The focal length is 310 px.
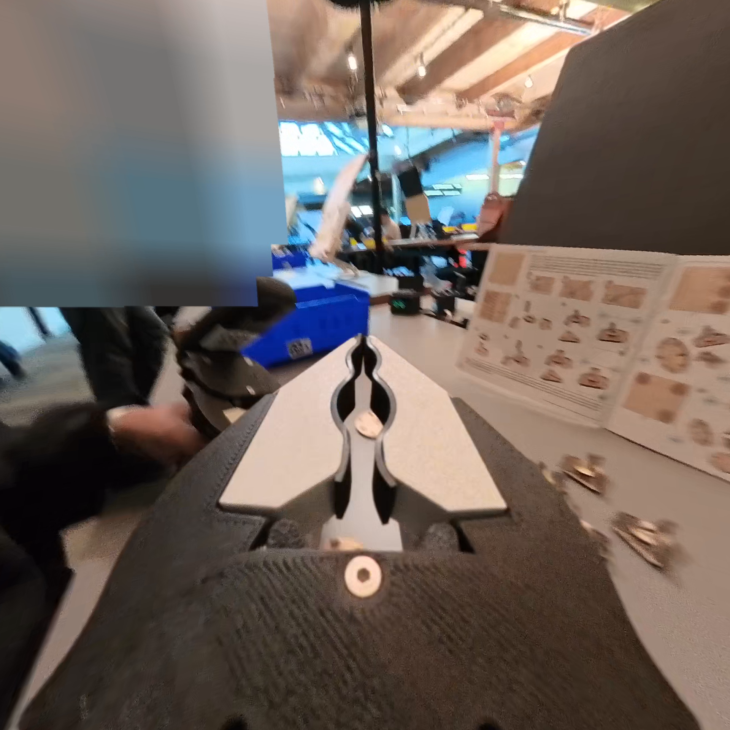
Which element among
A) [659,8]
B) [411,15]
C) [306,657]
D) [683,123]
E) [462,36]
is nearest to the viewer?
[306,657]

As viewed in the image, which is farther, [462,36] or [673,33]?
[462,36]

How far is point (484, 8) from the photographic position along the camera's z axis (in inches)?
130.47

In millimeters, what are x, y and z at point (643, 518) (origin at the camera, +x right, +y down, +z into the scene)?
(196, 109, 216)

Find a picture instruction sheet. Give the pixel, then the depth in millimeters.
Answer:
[592,335], 313 millimeters

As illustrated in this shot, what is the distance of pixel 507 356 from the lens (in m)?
0.38

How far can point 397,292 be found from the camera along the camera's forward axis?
0.77m

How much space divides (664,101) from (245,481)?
49.7 cm

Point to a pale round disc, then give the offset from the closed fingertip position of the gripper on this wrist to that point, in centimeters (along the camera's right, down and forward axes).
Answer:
[367,424], offset (0.3, 8.3, 19.7)

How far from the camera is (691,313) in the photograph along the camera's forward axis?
26.0 centimetres

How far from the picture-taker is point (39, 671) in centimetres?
16.8

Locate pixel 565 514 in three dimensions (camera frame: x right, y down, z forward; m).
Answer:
(0.041, 0.031, 0.063)

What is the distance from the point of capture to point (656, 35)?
0.32 m

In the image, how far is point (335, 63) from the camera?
4669mm

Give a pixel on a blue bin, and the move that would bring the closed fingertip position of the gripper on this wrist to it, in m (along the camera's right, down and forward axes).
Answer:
(316, 327), offset (-0.085, -0.050, 0.378)

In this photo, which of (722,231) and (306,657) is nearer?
(306,657)

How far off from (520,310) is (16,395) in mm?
3545

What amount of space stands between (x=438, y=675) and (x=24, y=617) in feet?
0.93

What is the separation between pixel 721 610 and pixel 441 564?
23.2 cm

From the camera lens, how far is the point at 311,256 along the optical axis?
145.5cm
